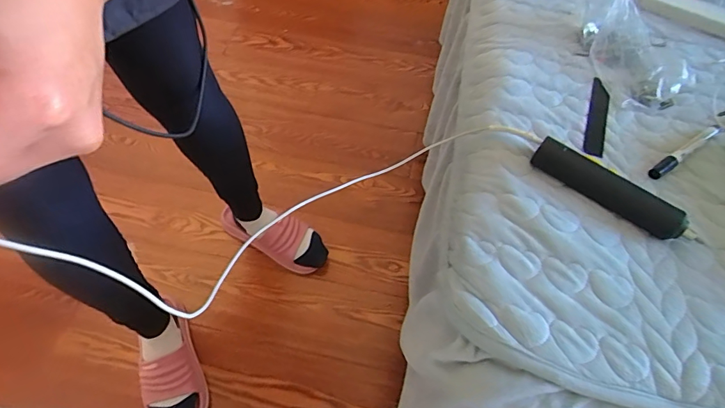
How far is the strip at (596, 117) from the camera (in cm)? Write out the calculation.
Endpoints: (599, 78), (590, 155)
Physical size ≈ 10.2 cm
Apparent size = √((599 − 590)² + (155 − 78)²) = 78 px
Focal length ≈ 430 px
Distance = focal length × physical size / apparent size = 430 × 10.2 / 78 = 56.2 cm
